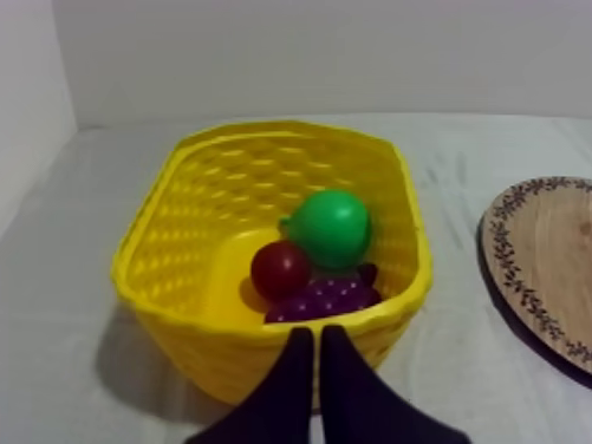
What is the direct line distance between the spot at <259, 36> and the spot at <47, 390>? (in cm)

Straight line: 52 cm.

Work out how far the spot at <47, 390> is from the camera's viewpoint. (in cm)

The camera is 30 cm from the spot at <47, 390>.

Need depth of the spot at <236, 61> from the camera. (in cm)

63 cm.

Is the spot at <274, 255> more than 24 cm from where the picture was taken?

Yes

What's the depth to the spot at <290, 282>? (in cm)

I'd estimate 35 cm.

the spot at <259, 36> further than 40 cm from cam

Yes

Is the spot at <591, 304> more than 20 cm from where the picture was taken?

Yes

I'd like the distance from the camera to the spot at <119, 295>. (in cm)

Maybe 24 cm.

